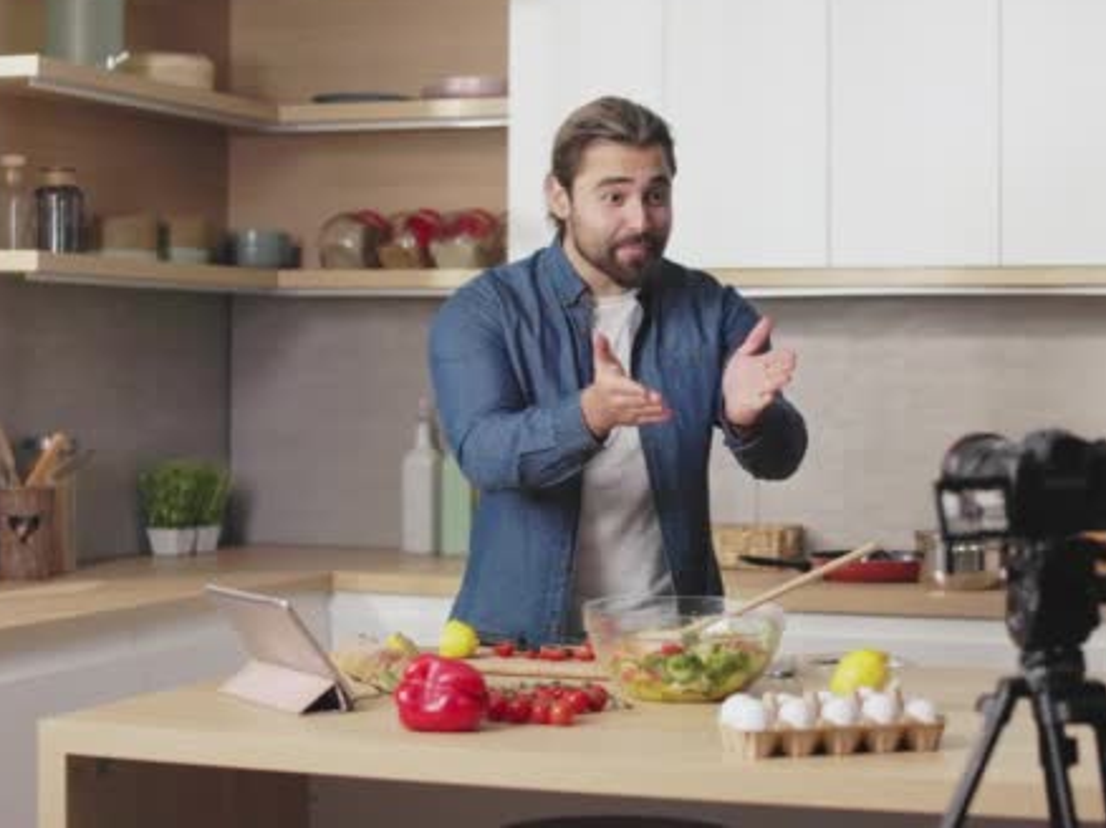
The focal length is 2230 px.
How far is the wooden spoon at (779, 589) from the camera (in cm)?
268.4
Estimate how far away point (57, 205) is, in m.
4.207
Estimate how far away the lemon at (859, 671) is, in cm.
258.2
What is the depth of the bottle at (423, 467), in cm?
485.2
